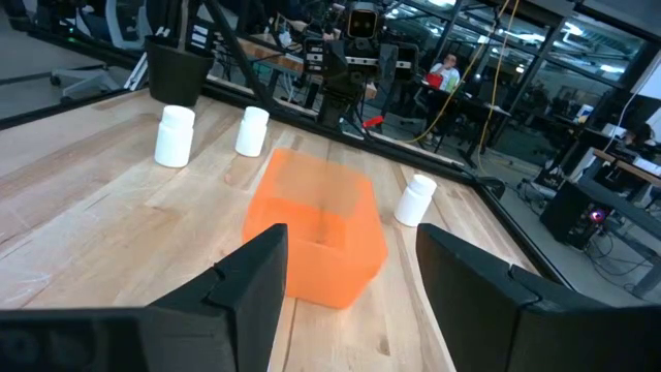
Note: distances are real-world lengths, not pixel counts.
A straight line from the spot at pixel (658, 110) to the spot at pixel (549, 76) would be 112.6 cm long.
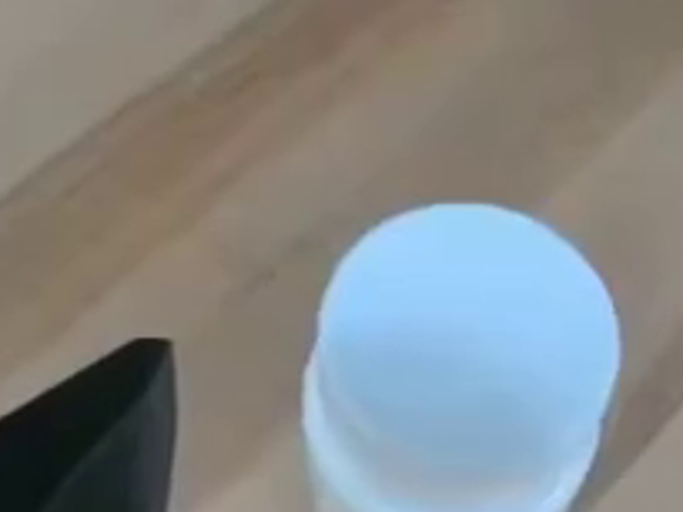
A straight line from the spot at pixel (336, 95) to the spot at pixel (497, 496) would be 12.5 cm long.
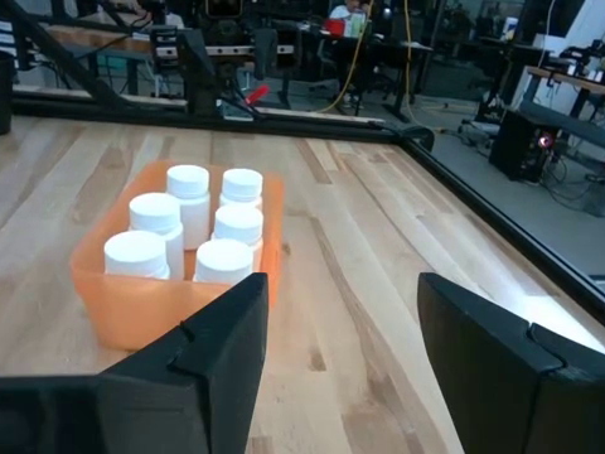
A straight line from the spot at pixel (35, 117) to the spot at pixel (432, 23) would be 397.8 cm long.
